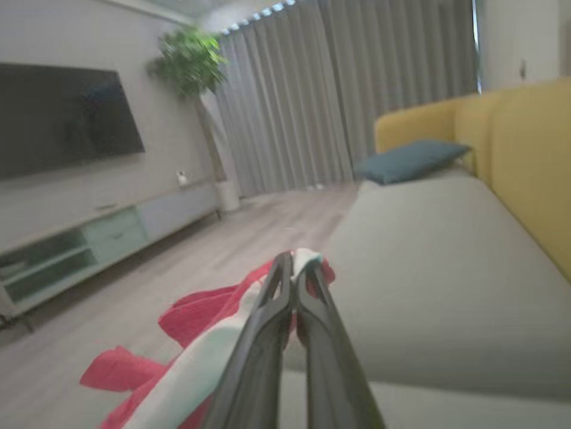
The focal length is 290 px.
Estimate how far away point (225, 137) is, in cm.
405.6
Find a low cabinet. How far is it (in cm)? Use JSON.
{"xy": [88, 249], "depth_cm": 197.5}
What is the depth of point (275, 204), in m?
3.381
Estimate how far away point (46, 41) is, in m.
2.081
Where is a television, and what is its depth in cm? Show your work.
Location: (38, 116)
Edge pixels: (32, 65), (52, 170)
Apparent size = sqrt((52 - 32)^2 + (170 - 65)^2) = 107 px
Real size: about 74.2 cm
Distance from the camera = focal length * real size / apparent size = 290 * 74.2 / 107 = 201.1 cm
